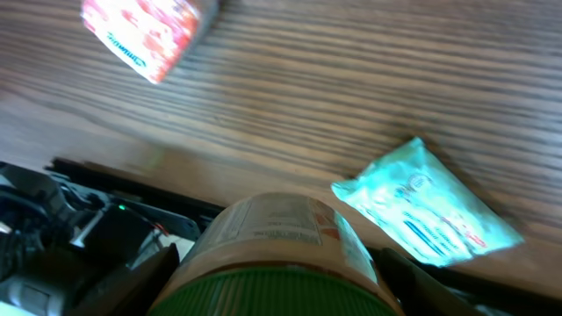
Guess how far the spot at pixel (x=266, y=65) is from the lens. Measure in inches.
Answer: 7 in
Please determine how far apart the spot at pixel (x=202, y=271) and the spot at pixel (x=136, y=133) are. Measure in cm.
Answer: 26 cm
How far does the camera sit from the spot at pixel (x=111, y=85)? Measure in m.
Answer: 0.24 m
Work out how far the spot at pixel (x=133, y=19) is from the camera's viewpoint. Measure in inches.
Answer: 6 in
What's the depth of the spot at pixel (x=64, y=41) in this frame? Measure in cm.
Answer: 22 cm
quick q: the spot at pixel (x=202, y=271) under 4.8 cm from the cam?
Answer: nope
